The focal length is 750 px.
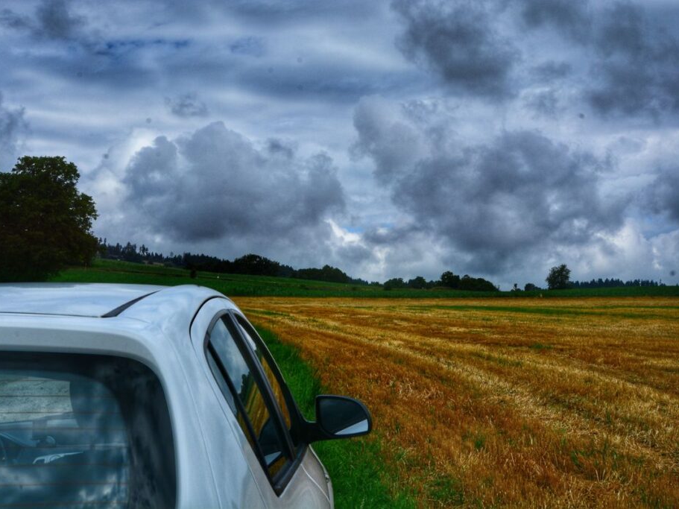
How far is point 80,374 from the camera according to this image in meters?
1.44

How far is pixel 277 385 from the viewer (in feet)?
10.6

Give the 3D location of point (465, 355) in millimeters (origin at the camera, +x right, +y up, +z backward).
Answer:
(2486, -1986, -14741)

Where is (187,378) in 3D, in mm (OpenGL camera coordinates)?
(-308, -251, -1518)

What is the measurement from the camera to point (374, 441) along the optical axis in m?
6.71

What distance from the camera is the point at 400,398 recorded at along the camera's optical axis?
904 cm

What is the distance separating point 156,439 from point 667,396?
33.3 ft

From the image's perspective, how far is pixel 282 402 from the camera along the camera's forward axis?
314cm

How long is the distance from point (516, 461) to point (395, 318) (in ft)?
74.7

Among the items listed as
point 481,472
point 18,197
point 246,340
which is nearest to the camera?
point 246,340

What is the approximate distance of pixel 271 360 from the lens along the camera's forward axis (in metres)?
3.21

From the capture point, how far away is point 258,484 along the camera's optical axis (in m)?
1.73

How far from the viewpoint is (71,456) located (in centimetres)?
143

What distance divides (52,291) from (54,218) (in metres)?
72.3

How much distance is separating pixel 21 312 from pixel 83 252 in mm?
72765

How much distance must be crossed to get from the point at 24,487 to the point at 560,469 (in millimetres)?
5663

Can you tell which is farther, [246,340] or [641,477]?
[641,477]

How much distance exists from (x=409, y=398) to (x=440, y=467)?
3.05 m

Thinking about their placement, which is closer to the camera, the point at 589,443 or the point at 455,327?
the point at 589,443

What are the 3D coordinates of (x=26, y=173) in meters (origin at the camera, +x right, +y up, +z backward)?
(-31.20, 8.09, -74.61)

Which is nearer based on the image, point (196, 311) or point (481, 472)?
point (196, 311)

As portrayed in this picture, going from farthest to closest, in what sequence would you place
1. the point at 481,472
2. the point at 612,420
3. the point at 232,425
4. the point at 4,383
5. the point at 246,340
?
1. the point at 612,420
2. the point at 481,472
3. the point at 246,340
4. the point at 232,425
5. the point at 4,383

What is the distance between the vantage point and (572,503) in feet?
17.5
